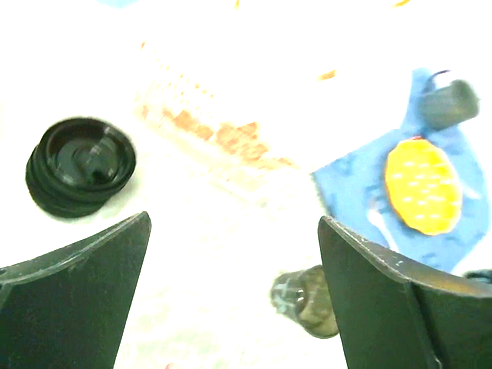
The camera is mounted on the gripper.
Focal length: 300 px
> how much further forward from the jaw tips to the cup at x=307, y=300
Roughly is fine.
Around 0.04m to go.
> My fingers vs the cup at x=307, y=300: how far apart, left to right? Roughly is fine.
0.08m right, approximately.
